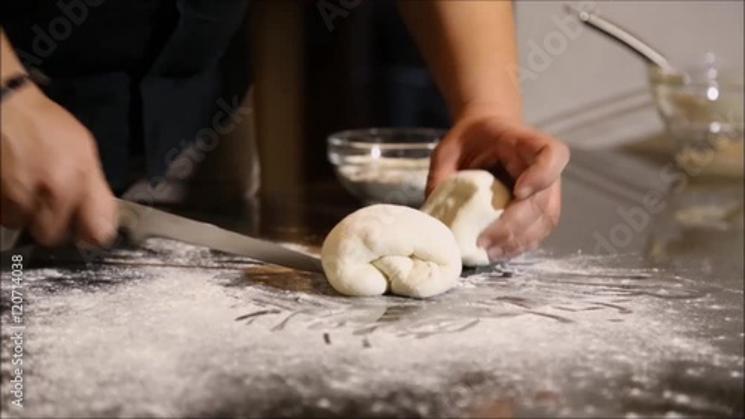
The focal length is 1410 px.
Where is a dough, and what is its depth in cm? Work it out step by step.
Position in the image: (391, 254)
Endpoints: (321, 251), (459, 257)
Span in pixels = √((459 − 321)² + (257 − 251)²) = 138 px
Real span ≈ 11.3 cm
Depth = focal length × real span / span in pixels = 1410 × 11.3 / 138 = 115.5 cm
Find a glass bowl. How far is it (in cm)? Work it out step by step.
Position in the image: (383, 163)
Endpoints: (328, 158), (428, 164)
Span in pixels = √((428 − 328)² + (164 − 158)²) = 100 px
Real span ≈ 10.7 cm
Depth = focal length × real span / span in pixels = 1410 × 10.7 / 100 = 150.9 cm
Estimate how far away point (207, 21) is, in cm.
144.2
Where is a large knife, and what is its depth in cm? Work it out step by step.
Position in the image: (206, 236)
Endpoints: (119, 215), (321, 266)
Span in pixels = √((321 − 119)² + (266 − 215)²) = 208 px
Real span ≈ 17.6 cm
Depth = focal length × real span / span in pixels = 1410 × 17.6 / 208 = 119.3 cm
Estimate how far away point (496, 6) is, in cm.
146.5
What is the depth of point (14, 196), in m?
1.086
